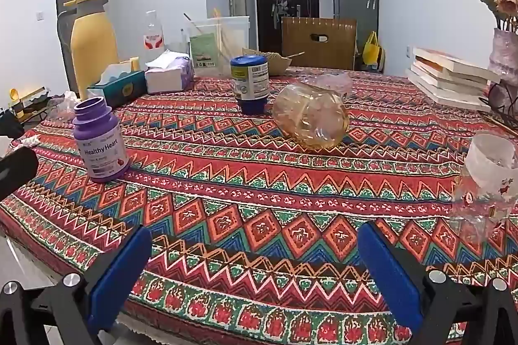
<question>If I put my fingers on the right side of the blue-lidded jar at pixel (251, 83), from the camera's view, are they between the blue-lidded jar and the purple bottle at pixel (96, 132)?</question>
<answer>No.</answer>
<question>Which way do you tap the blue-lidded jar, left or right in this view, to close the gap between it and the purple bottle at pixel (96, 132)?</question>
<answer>Left.</answer>
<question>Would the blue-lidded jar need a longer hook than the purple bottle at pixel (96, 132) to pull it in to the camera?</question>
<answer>Yes.</answer>
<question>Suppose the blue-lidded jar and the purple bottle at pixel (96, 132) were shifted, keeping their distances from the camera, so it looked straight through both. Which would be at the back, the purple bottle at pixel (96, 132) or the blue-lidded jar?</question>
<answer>The blue-lidded jar.</answer>
